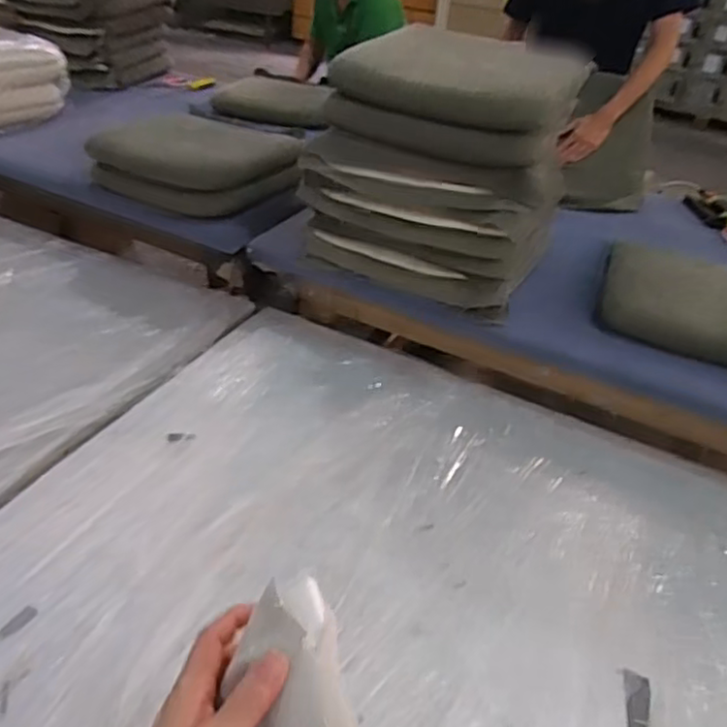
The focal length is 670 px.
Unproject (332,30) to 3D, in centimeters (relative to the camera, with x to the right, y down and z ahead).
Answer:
(-11.6, -126.5, 255.8)

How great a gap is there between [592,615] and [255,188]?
1.200 metres

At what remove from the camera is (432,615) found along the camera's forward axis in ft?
3.154

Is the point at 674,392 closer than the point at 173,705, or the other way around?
the point at 173,705

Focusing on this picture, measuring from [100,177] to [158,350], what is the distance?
0.555 metres

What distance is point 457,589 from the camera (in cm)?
99.7

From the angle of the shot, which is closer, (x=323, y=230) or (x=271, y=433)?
(x=271, y=433)

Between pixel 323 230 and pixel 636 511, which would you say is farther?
pixel 323 230

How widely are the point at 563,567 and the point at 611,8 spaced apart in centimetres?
153.9

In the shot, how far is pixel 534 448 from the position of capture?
1252 mm

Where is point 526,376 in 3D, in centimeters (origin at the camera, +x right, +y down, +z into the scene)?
(33.2, 2.7, 136.7)

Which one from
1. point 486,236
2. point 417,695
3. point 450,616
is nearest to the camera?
point 417,695

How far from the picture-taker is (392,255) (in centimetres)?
137.9

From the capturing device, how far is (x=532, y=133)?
1164 mm

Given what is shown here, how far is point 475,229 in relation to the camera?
50.09 inches

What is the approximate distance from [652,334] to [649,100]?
2.659ft

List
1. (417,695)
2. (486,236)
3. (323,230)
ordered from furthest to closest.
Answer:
(323,230) > (486,236) > (417,695)

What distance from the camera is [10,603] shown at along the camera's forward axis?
35.95 inches

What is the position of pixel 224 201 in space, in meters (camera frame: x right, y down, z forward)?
(-0.343, -0.400, 1.660)

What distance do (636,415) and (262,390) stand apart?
2.388 feet

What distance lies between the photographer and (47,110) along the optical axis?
2.065 meters

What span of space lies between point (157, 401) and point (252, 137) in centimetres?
78.4

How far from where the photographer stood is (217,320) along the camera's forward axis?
1.509m
